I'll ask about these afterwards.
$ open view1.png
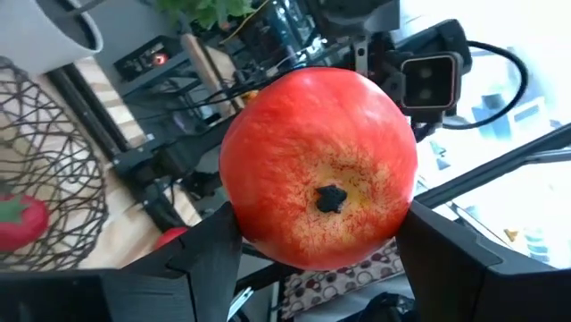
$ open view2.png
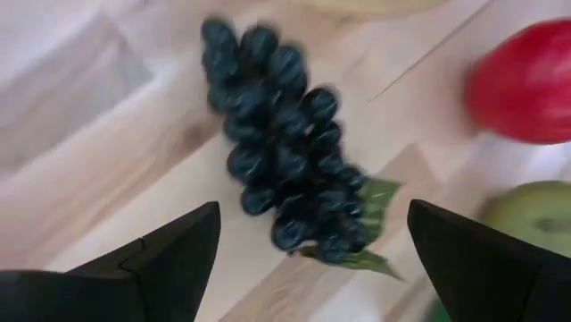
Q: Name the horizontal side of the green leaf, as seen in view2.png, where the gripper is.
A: Left
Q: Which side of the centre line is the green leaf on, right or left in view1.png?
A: Left
